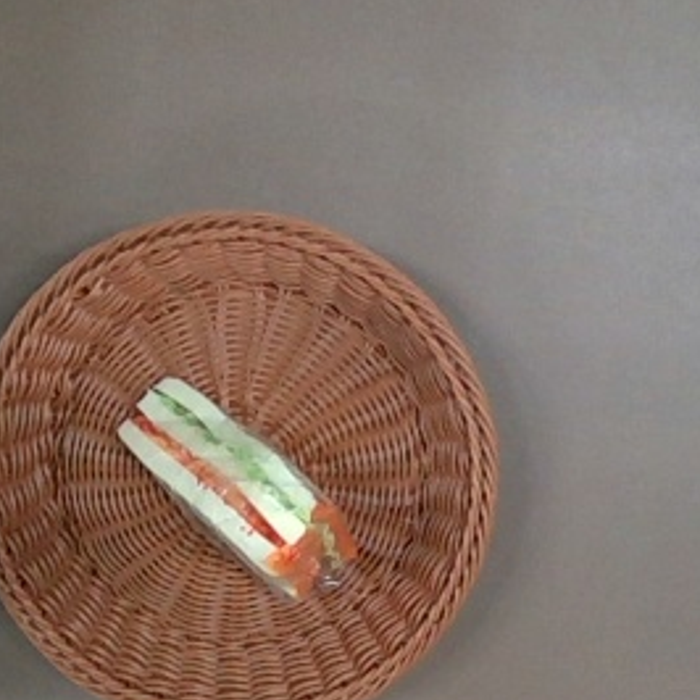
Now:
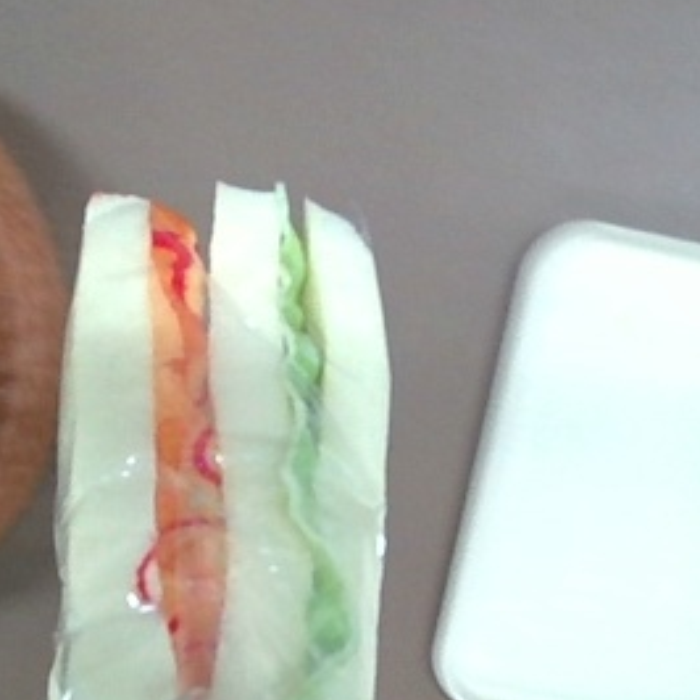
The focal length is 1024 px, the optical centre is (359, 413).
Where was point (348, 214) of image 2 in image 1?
[699, 370]
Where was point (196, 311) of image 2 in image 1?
moved
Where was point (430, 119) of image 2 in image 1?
out of view
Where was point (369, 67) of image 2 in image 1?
out of view
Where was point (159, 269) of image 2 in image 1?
moved
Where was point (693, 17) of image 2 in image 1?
out of view
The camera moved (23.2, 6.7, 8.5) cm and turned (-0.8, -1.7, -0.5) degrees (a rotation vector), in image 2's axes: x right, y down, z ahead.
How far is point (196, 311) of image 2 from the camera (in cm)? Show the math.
In image 1: it moved, so can't triangulate
Depth ~ 14.1 cm
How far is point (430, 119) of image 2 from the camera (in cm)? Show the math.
In image 1: out of view, so can't triangulate
Depth ~ 50.7 cm
